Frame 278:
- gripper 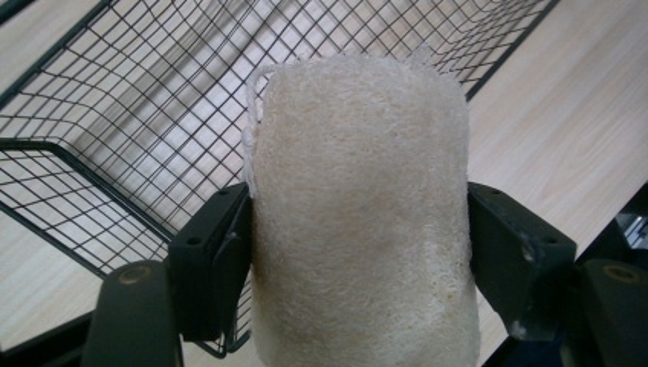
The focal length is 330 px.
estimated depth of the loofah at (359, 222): 8 centimetres
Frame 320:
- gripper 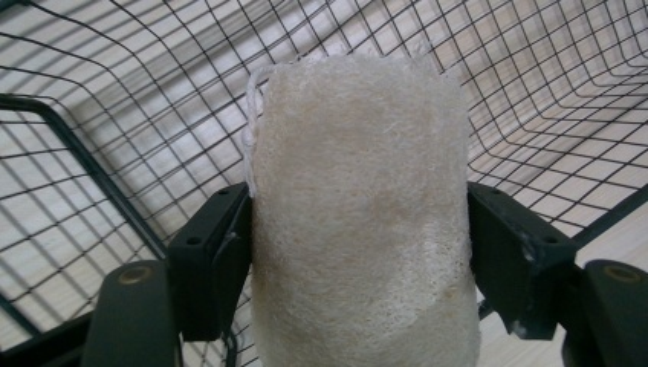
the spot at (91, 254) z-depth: 16 centimetres
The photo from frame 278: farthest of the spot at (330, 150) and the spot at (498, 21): the spot at (498, 21)
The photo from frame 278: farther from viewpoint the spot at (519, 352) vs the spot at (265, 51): the spot at (519, 352)
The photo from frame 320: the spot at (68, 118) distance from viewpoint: 15 centimetres
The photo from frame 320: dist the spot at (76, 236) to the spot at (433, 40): 20 centimetres
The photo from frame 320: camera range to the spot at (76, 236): 16 centimetres
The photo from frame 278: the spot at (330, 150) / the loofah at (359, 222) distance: 2 centimetres
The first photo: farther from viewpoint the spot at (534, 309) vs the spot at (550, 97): the spot at (550, 97)
